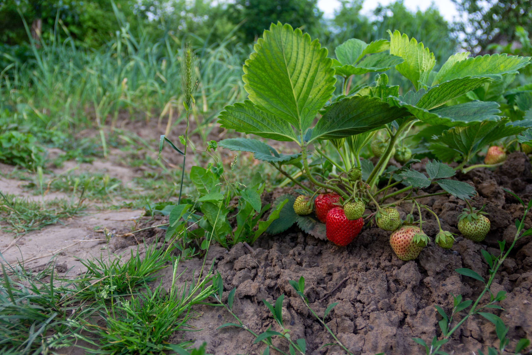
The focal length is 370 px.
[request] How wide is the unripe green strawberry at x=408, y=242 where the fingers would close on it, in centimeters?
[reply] about 2.7 cm
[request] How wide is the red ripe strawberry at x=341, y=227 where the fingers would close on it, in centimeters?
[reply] about 3.1 cm
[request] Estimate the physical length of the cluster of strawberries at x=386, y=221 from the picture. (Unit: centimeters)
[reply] about 16.0 cm
